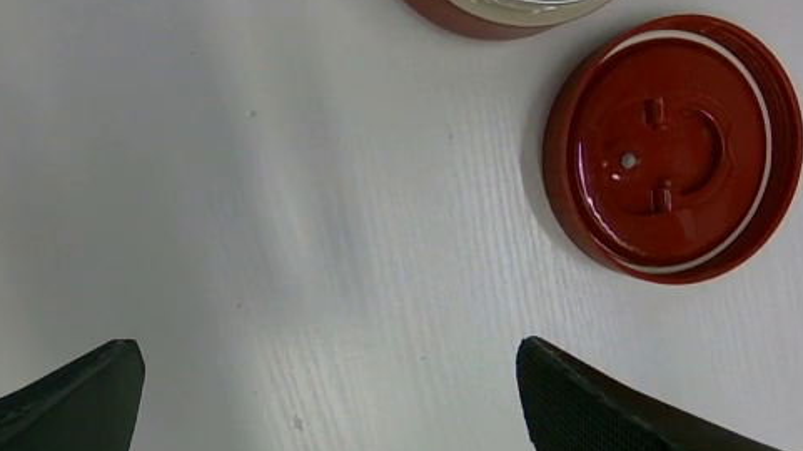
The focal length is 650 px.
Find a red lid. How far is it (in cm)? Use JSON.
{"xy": [675, 136], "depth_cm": 29.3}
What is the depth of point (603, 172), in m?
0.29
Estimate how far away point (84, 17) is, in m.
0.26
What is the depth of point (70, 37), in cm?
25.7
